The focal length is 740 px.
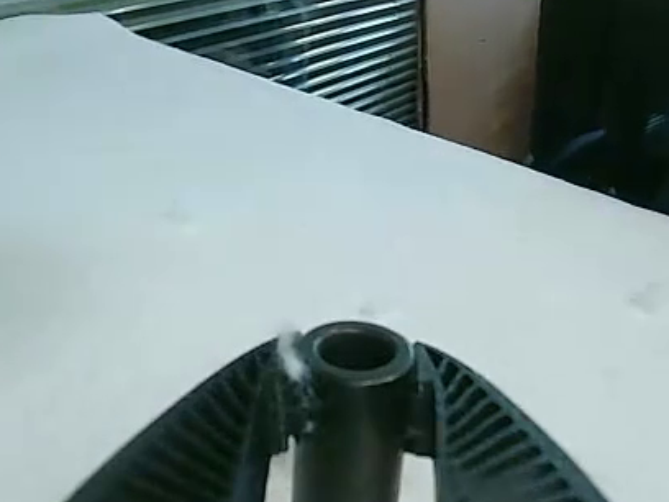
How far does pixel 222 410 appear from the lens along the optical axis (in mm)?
113

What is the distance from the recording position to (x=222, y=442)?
0.105m

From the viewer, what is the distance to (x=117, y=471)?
98 mm

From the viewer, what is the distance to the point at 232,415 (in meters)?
0.113

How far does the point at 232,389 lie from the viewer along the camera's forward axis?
12.1 centimetres

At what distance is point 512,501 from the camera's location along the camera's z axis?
0.092 m

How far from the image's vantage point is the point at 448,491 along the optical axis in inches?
3.76

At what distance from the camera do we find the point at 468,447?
0.104 m
